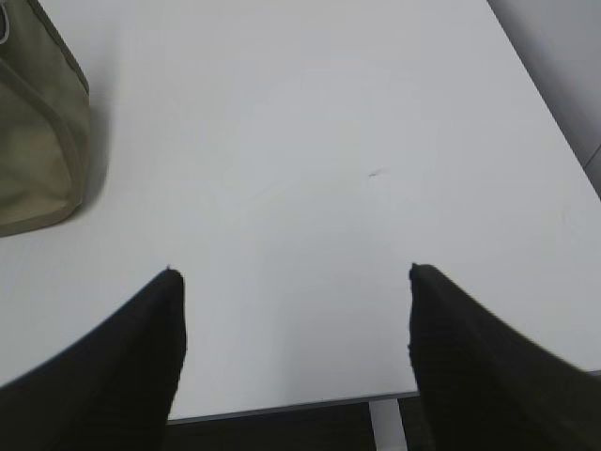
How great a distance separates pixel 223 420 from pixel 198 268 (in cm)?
11.1

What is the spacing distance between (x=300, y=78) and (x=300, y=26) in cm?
8.5

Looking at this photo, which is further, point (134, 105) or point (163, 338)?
point (134, 105)

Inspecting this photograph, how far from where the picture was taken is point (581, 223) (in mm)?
355

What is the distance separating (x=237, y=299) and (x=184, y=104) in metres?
0.22

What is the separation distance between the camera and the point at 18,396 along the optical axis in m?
0.07

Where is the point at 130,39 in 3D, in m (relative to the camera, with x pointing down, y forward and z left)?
(-0.192, 0.528, 0.195)

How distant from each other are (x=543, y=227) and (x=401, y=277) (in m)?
0.12

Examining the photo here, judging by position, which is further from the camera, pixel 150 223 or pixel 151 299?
pixel 150 223

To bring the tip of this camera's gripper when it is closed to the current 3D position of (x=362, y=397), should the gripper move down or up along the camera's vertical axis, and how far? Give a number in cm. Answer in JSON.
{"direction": "down", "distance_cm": 9.4}

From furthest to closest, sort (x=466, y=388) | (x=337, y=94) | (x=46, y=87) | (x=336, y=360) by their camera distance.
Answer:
(x=337, y=94)
(x=46, y=87)
(x=336, y=360)
(x=466, y=388)

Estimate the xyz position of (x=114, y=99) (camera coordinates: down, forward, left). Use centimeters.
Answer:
(-11.2, 47.4, 19.3)

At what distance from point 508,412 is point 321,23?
510 mm

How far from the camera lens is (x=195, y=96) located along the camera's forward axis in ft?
1.54

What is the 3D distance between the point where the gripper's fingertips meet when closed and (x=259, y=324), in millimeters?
215

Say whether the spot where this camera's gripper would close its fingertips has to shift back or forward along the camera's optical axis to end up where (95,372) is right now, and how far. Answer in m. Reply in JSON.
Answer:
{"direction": "back", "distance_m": 0.046}

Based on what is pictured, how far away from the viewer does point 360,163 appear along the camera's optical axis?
1.325 feet

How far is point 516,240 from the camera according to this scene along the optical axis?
0.35 metres

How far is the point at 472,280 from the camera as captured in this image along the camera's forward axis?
334mm

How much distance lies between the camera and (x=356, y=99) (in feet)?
1.48

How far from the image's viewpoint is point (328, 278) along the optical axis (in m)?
0.34

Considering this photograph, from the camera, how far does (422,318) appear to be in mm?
106

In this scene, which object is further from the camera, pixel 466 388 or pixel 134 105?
pixel 134 105

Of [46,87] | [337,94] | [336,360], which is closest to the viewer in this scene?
[336,360]

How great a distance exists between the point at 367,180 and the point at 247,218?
106 mm

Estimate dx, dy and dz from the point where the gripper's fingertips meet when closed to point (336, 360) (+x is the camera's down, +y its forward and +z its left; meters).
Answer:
(0.076, 0.186, -0.024)

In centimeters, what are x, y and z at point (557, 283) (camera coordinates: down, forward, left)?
(5.3, 32.9, -18.0)
